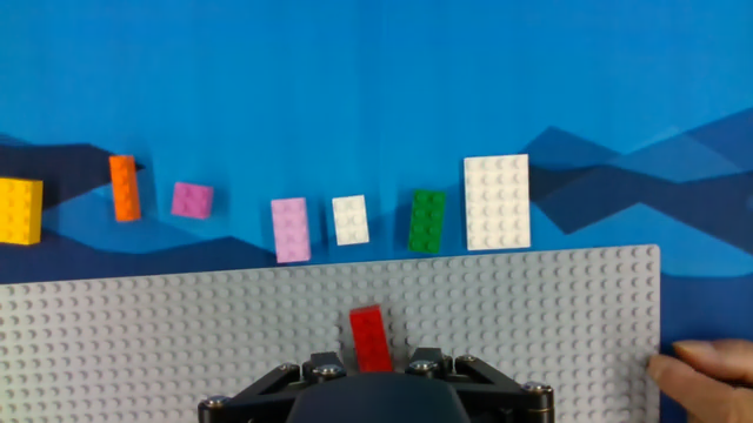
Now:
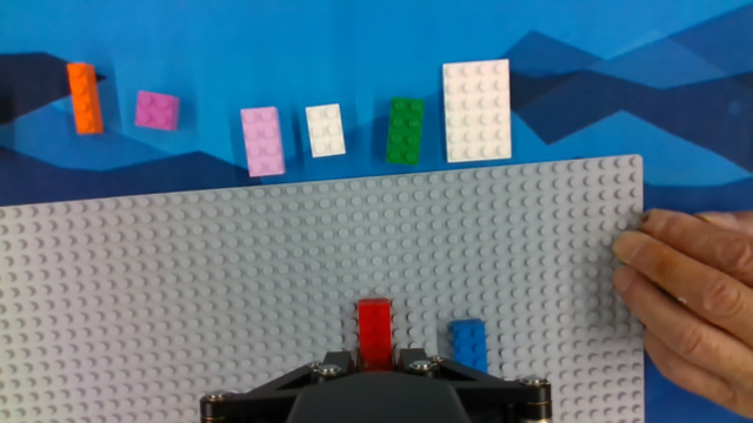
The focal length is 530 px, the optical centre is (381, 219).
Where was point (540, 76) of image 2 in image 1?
[559, 170]
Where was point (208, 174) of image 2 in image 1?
[238, 257]
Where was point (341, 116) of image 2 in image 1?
[366, 207]
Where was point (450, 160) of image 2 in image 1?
[470, 248]
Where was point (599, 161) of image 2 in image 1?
[617, 250]
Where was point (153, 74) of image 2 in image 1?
[189, 164]
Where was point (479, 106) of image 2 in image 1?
[499, 197]
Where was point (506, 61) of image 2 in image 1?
[526, 156]
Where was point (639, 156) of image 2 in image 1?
[656, 246]
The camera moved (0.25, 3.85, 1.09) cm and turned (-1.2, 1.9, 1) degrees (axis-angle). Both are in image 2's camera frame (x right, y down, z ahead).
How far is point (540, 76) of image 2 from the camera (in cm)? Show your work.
In image 1: (559, 170)
Lens distortion: small
Without the rotation = (559, 170) rotated by (1.2, -1.9, -1) degrees = (539, 156)
Disparity in y = 156 - 76 = 80 px
Pixels from centre = 156 - 219 = -63 px
Depth = (focal length * move down - pixels from centre * move ahead) / disparity = (530 * 3.85 - (-63) * 1.09) / 80 = (2040.5 - (-68.67)) / 80 = 2109.17 / 80 = 26.4 cm
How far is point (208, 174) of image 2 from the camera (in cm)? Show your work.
In image 1: (238, 257)
Lens distortion: small
Without the rotation = (238, 257) rotated by (1.2, -1.9, -1) degrees = (220, 249)
Disparity in y = 249 - 174 = 75 px
Pixels from centre = 249 - 219 = 30 px
Depth = (focal length * move down - pixels from centre * move ahead) / disparity = (530 * 3.85 - 30 * 1.09) / 75 = (2040.5 - 32.7) / 75 = 2007.8 / 75 = 26.8 cm
